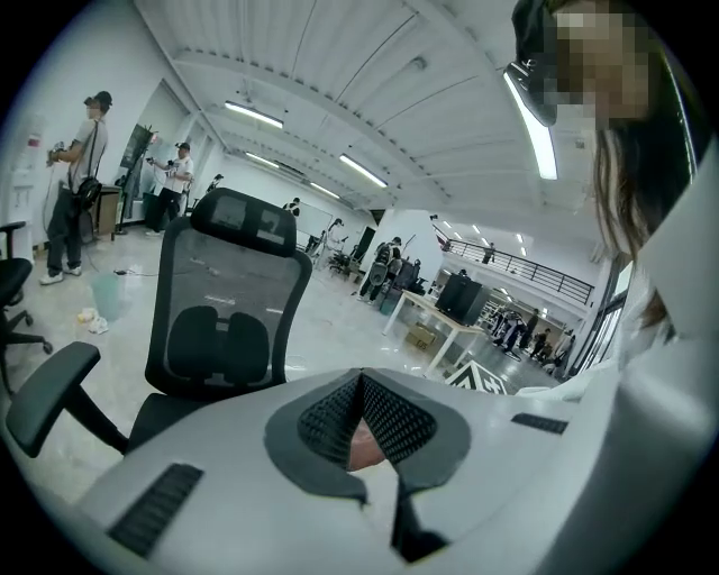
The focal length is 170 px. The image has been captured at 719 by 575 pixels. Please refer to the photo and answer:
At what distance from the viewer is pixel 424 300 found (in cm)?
223.6

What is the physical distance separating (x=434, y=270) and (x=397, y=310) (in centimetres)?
299.1

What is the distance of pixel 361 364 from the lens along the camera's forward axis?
168.8 centimetres

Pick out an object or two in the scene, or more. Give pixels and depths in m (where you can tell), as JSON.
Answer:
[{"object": "mesh backrest", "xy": [230, 302]}, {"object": "white table", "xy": [434, 313], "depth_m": 1.878}]

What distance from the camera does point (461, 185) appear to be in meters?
2.746

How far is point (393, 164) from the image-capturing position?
312.7 cm

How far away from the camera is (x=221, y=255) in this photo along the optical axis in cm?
45.3

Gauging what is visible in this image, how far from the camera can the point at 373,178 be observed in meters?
3.413

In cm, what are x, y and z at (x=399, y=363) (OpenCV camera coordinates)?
(47.8, 93.2, 196.1)

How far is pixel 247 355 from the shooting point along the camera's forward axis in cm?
47.6

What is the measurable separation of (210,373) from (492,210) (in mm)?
4321

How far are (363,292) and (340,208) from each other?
10.351 feet

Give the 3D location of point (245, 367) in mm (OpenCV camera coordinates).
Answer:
(-377, 263, 465)

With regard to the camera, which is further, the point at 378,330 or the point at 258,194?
the point at 258,194

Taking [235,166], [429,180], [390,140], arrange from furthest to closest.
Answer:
[235,166]
[429,180]
[390,140]

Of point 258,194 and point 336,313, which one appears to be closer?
point 336,313

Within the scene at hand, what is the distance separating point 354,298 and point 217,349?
345.3cm

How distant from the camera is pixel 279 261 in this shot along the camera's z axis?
22.56 inches
